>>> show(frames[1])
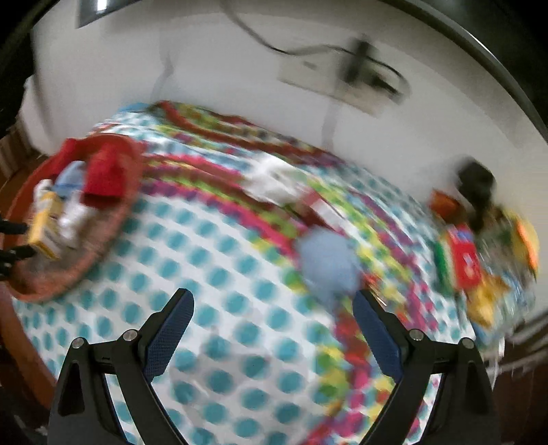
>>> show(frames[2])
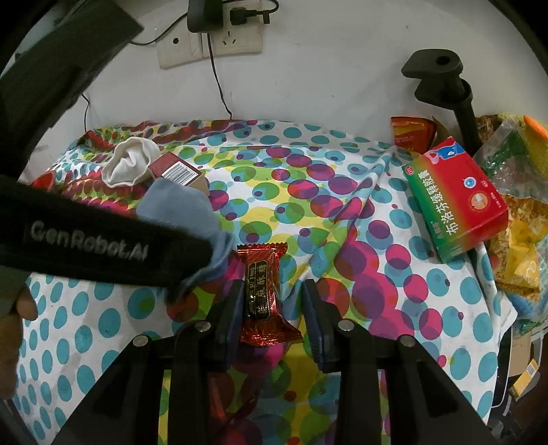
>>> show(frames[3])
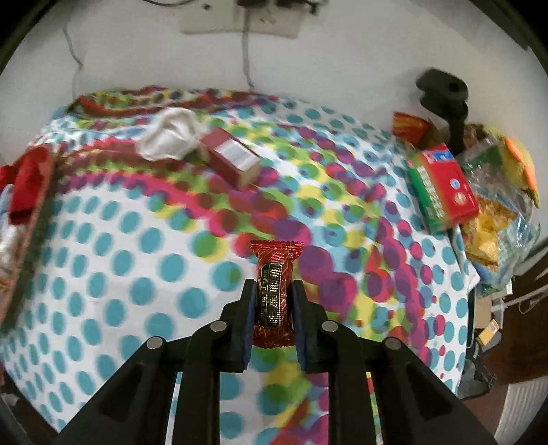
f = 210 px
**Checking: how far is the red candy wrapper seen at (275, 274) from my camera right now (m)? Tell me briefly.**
0.118 m from the camera.

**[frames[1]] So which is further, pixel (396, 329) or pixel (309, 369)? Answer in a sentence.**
It's pixel (309, 369).

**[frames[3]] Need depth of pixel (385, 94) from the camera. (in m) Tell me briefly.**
Roughly 0.265 m.

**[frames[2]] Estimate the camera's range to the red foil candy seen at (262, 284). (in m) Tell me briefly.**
Around 0.116 m.

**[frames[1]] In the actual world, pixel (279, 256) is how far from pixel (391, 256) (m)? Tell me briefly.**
About 0.170 m apart.

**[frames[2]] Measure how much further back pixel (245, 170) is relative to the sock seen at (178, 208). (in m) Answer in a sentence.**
I'd say 0.089 m.

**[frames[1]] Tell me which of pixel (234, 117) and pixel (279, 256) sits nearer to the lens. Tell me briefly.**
Going with pixel (279, 256).

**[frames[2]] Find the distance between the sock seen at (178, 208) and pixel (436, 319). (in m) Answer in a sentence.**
I get 0.217 m.

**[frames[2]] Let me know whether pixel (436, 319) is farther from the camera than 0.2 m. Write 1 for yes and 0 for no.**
0

